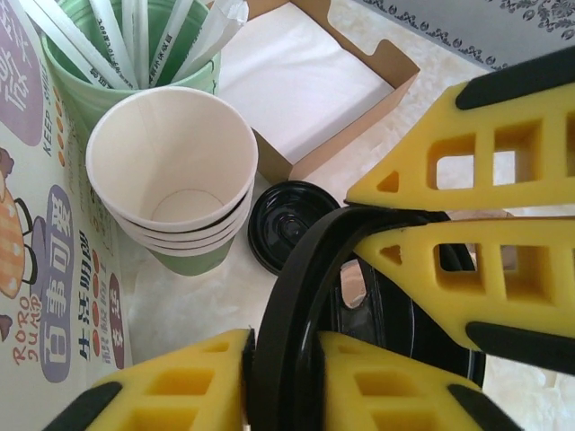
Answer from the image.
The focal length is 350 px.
Work out which of the black lid seen at (286, 296) and the spot at (64, 54) is closer to the camera. Answer: The closer one is the black lid seen at (286, 296).
Quick one: depth of the spot at (358, 112)? Round it. Answer: 17 in.
From where the camera is, is the spot at (556, 310) the more distant one compared to the spot at (408, 321)? Write 1 for yes and 0 for no. Answer: 0
Please determine how far apart the spot at (287, 338) and the spot at (64, 54) are. Round it. Answer: I get 9 in.
How far back from the lens is the spot at (287, 338)? Round it. Answer: The camera is 3 in from the spot at (287, 338).
The spot at (556, 310) to the spot at (408, 321), how far? Round it. Answer: The distance is about 3 in.
Find the distance between the spot at (508, 329) and the spot at (358, 112). Round it. Answer: My estimate is 15 in.
